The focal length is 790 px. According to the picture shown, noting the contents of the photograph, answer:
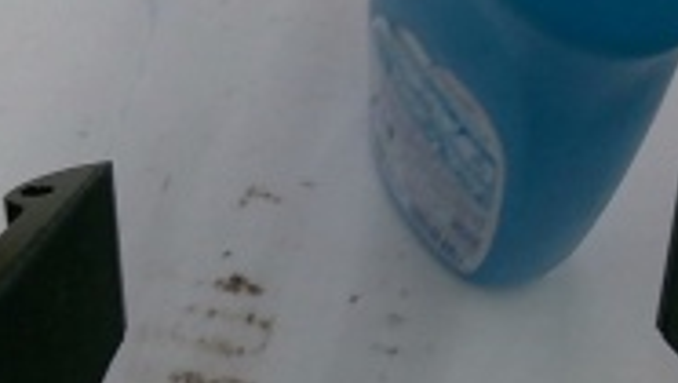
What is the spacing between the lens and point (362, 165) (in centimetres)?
28.7

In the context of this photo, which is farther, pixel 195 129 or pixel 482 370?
pixel 195 129

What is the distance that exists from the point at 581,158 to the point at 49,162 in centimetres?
19.9

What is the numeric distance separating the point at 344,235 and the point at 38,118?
0.412 feet

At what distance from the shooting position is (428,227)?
0.819 ft

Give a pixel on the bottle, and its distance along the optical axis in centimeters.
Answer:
(544,16), 13.1 centimeters

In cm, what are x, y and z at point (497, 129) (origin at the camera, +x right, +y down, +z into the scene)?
(3.4, -1.3, 17.0)

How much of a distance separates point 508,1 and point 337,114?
0.165 m

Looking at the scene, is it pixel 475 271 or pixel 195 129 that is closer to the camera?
pixel 475 271

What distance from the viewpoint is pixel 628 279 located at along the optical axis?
269 millimetres

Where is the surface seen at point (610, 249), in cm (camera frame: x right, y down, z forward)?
(9.3, 2.0, 27.3)

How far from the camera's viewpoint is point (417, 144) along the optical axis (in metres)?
0.207

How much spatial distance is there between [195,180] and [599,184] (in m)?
0.150

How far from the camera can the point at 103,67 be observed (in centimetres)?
30.5

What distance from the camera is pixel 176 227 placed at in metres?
0.281

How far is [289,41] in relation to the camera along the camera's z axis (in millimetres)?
307

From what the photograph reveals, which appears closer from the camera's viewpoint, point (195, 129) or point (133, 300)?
point (133, 300)

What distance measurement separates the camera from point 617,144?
17.3 cm
